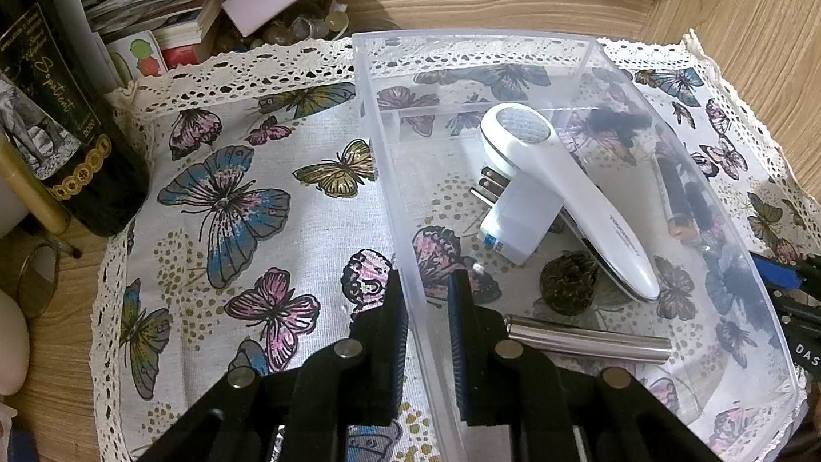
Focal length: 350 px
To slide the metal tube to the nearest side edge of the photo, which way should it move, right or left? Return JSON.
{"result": "right"}

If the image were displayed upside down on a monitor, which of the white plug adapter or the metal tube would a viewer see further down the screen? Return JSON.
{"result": "the white plug adapter"}

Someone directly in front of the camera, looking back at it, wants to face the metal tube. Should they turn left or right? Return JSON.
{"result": "left"}

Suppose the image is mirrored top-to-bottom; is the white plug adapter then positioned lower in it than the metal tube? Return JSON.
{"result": "yes"}

